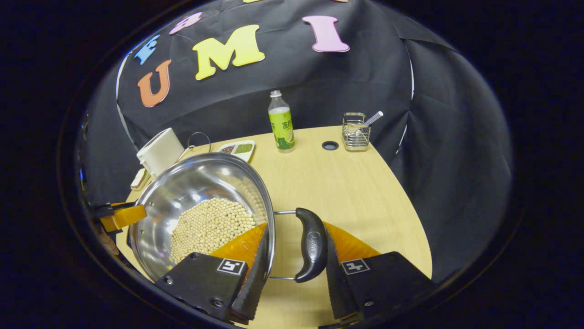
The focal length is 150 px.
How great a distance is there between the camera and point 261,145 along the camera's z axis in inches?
20.37

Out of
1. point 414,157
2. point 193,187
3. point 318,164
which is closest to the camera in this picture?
point 193,187

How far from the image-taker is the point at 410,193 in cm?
70.7

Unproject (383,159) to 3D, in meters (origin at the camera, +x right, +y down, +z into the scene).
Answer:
(0.599, -0.071, 0.833)

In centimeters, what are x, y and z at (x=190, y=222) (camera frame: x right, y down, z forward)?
(-17.7, 10.6, 19.2)

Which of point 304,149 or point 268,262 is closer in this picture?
point 268,262

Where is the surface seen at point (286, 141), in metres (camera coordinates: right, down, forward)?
(-0.019, -0.091, 0.430)

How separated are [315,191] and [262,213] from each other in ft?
0.578

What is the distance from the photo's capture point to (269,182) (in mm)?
368

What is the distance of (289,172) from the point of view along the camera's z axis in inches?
15.31

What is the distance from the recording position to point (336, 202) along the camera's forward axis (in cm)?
29.2

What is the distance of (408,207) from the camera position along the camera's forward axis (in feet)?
0.784

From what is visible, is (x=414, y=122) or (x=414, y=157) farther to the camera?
(x=414, y=157)

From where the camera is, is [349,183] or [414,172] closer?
[349,183]

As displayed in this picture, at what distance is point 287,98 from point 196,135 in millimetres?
537

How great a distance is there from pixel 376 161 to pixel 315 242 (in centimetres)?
36.6

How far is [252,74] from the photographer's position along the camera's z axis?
0.500m

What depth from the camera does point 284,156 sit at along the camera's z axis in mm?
447

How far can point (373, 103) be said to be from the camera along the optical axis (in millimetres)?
595

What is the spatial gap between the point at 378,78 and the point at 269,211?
0.799 m

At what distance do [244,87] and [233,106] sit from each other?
0.375ft

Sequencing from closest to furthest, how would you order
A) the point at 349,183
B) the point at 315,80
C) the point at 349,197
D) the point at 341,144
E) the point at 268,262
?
the point at 268,262
the point at 349,197
the point at 349,183
the point at 341,144
the point at 315,80

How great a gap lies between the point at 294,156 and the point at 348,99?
1.476 feet
